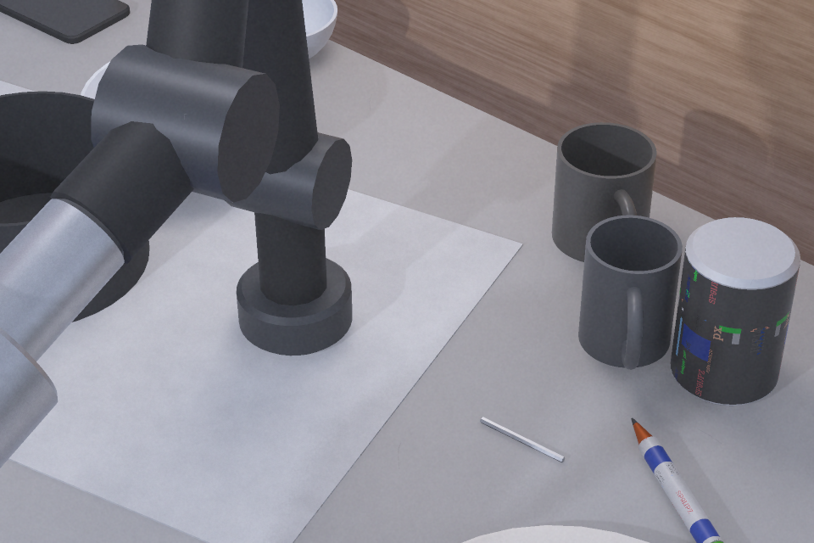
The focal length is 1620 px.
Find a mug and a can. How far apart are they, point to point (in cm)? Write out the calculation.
Mug: at (629, 299), depth ≈ 107.5 cm
Can: at (733, 310), depth ≈ 104.4 cm
Offset across the image ≈ 6.3 cm
Depth offset = 107.5 - 104.4 = 3.1 cm
Straight-line distance = √(offset across the image² + depth offset²) = √(6.3² + 3.1²) = 7.0 cm
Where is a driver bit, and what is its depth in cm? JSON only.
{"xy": [522, 439], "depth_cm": 107.1}
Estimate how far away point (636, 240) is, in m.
1.138
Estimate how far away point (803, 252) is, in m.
1.353
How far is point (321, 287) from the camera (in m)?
1.133
